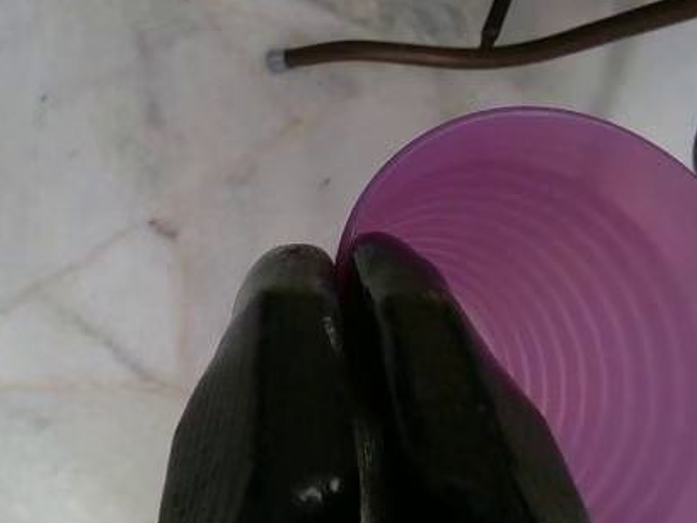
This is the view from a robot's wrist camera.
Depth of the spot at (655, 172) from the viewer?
about 12.0 centimetres
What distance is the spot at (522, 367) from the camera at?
about 14.5 centimetres
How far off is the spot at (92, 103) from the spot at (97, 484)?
about 39.5 centimetres
